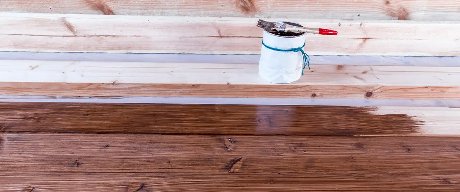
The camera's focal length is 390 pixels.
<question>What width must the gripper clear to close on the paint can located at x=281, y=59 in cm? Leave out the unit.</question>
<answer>10.5</answer>
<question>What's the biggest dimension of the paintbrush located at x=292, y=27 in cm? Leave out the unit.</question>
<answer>18.5</answer>
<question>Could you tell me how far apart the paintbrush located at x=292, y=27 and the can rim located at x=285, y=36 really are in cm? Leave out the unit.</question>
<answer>3.0</answer>
